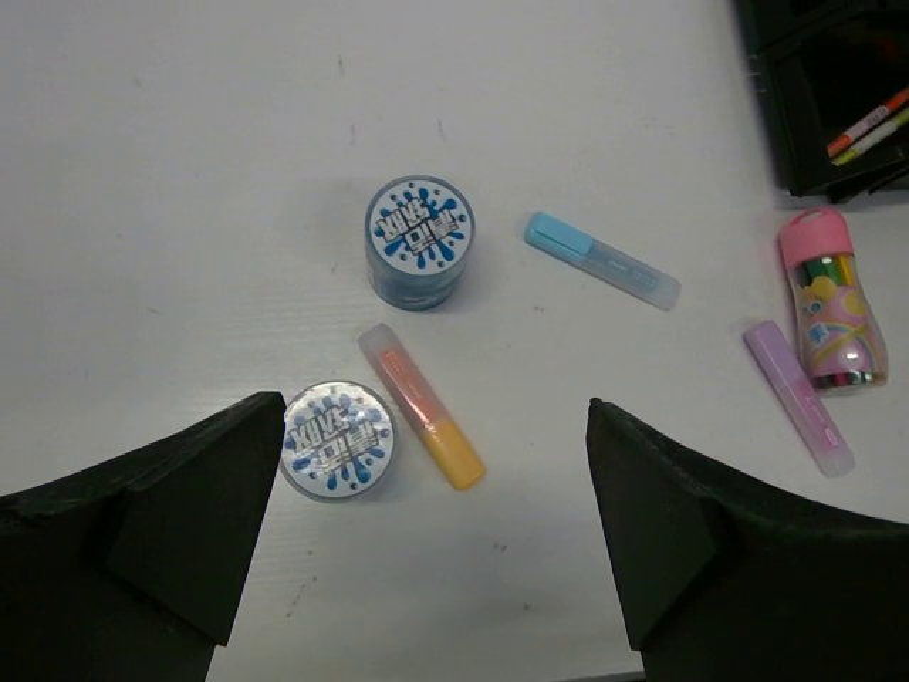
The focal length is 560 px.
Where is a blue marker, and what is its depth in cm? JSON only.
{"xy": [601, 259], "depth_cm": 39.0}
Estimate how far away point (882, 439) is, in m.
0.403
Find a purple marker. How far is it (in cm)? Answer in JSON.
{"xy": [800, 395], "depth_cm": 38.6}
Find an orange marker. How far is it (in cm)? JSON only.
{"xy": [422, 405], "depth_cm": 35.2}
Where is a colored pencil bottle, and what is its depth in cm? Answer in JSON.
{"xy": [830, 299], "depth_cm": 38.0}
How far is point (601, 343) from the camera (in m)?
0.390
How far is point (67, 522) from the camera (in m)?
0.068
